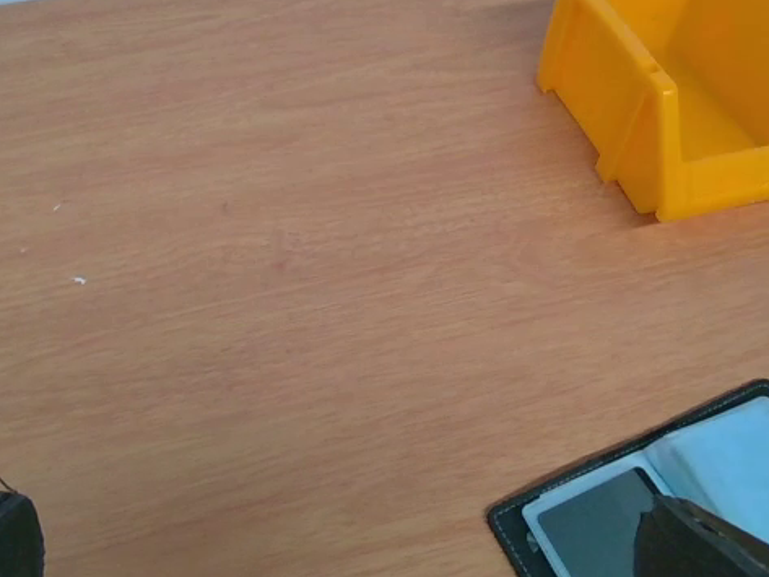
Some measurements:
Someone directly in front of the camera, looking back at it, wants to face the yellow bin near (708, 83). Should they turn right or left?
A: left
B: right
A
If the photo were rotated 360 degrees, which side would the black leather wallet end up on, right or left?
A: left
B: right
B
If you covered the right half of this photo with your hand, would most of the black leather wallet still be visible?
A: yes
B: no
B
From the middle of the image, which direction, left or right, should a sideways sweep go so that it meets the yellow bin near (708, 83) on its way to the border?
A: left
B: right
B
